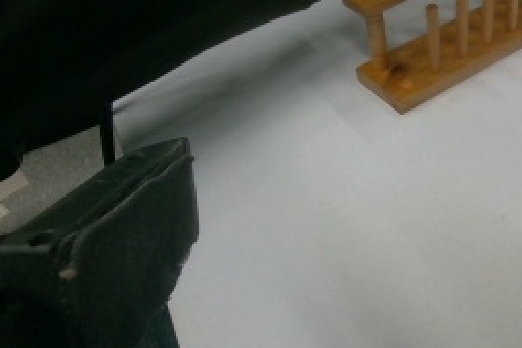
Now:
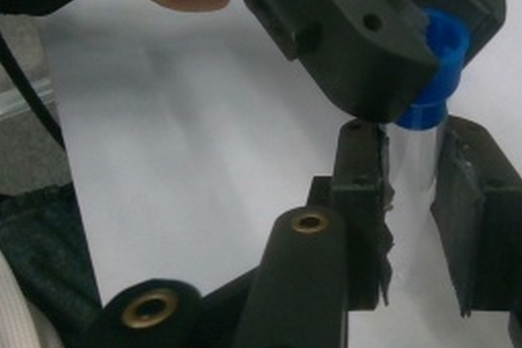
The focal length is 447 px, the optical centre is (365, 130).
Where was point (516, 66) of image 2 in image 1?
[521, 138]
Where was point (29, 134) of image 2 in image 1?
hidden
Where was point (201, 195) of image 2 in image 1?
[261, 269]
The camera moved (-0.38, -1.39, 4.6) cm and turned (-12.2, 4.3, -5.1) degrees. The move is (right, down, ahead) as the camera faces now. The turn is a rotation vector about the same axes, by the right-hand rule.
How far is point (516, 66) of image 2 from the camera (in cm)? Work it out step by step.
Same point in image 1: (521, 138)
Lens distortion: small
Corrected for the turn = (521, 138) rotated by (12.2, -4.3, 5.1) degrees = (489, 55)
Disparity in x = 489 - 516 = -27 px
Pixels from centre = 489 - 365 = 124 px
Depth = (focal length × move right - pixels from centre × move ahead) / disparity = (447 × (-0.38) - 124 × 4.6) / (-27) = (-169.86 - 570.4) / (-27) = -740.26 / (-27) = 27.4 cm
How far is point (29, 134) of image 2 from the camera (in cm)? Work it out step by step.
Same point in image 1: hidden, so can't triangulate
Depth by eye ≈ 109.8 cm
